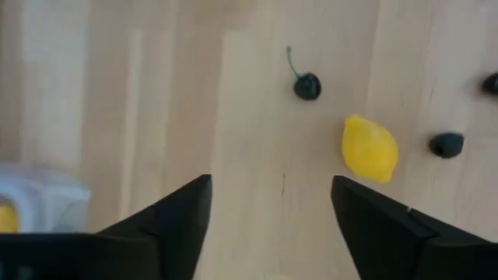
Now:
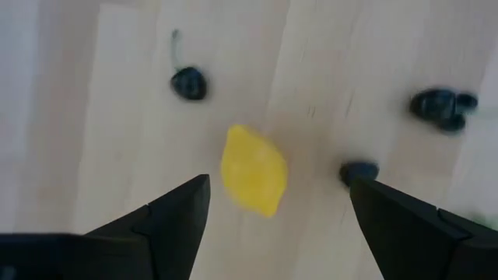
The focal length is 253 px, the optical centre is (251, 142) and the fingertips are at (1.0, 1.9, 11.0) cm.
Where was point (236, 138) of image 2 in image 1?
[354, 125]
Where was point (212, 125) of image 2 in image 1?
[323, 118]
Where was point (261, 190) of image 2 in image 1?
[377, 163]
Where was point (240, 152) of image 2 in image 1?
[357, 135]
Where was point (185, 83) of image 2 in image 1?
[306, 86]
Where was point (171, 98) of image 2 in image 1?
[289, 100]
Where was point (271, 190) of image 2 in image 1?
[385, 162]
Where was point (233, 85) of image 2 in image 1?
[338, 84]
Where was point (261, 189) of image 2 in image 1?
[378, 162]
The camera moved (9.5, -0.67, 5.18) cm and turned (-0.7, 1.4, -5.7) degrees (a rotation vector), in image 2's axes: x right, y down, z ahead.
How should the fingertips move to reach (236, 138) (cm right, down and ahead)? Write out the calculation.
Match in image 1: (354, 125)
Lens distortion: small
Without the rotation = (354, 125) rotated by (0.7, -1.4, 5.7) degrees = (348, 132)
Parallax in x = 348 - 236 = 112 px
Pixels from centre = 348 - 251 = 97 px
Depth = (focal length * move right - pixels from centre * move ahead) / parallax = (253 * 9.5 - 97 * 5.18) / 112 = (2403.5 - 502.46) / 112 = 1901.04 / 112 = 17.0 cm
Right of the camera = (x - centre x) * depth / focal length = (236 - 251) * 17.0 / 253 = -1.0 cm
Down from the camera = (y - centre y) * depth / focal length = (138 - 142) * 17.0 / 253 = -0.3 cm
From the fingertips = (right, down, depth) - fingertips = (-1.0, -0.3, 17.0) - (1.0, 1.9, 11.0) = (-2.0, -2.2, 6.0) cm
If I closed now, would that point be between the fingertips? no
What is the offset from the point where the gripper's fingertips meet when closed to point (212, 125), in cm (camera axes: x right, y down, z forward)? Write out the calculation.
Match in image 1: (323, 118)
Lens distortion: small
Without the rotation = (323, 118) rotated by (0.7, -1.4, 5.7) degrees = (319, 122)
Parallax in x = 319 - 212 = 107 px
Pixels from centre = 319 - 251 = 68 px
Depth = (focal length * move right - pixels from centre * move ahead) / parallax = (253 * 9.5 - 68 * 5.18) / 107 = (2403.5 - 352.24) / 107 = 2051.26 / 107 = 19.2 cm
Right of the camera = (x - centre x) * depth / focal length = (212 - 251) * 19.2 / 253 = -3.0 cm
Down from the camera = (y - centre y) * depth / focal length = (125 - 142) * 19.2 / 253 = -1.3 cm
From the fingertips = (right, down, depth) - fingertips = (-3.0, -1.3, 19.2) - (1.0, 1.9, 11.0) = (-4.0, -3.2, 8.2) cm
If I closed now, would that point be between the fingertips? no
